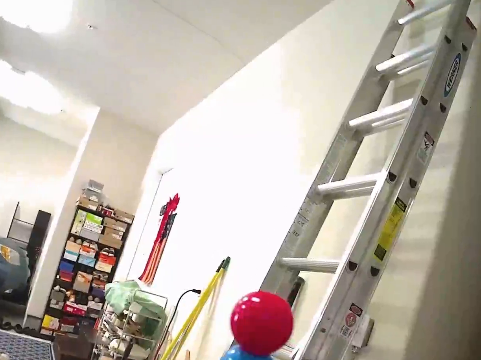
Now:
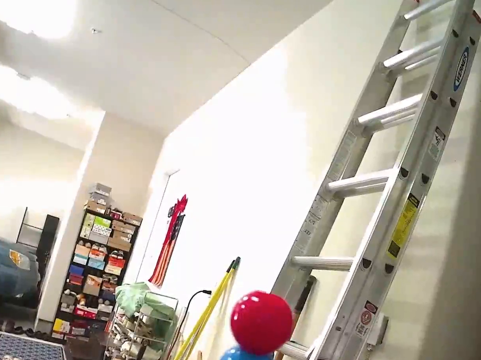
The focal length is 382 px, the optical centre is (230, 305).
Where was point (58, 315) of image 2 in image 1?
[47, 311]
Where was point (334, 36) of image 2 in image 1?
[329, 39]
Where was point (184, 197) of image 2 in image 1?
[176, 196]
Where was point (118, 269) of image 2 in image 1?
[108, 267]
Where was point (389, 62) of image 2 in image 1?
[382, 66]
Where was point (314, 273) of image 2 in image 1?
[302, 274]
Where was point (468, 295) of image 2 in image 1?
[453, 299]
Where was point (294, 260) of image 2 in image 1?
[282, 261]
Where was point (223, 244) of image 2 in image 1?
[213, 244]
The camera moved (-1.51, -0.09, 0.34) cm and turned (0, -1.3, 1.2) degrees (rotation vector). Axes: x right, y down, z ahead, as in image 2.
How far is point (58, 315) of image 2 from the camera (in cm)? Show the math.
In image 1: (47, 311)
Lens distortion: small
Without the rotation = (47, 311) rotated by (0, 1.3, -1.2) degrees = (58, 315)
Parallax in x = 58 - 58 = 0 px, too small to triangulate
Depth by eye ≈ 510.3 cm
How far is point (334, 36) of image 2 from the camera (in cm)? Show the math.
In image 1: (329, 39)
Lens distortion: too large to triangulate
Depth by eye ≈ 203.6 cm
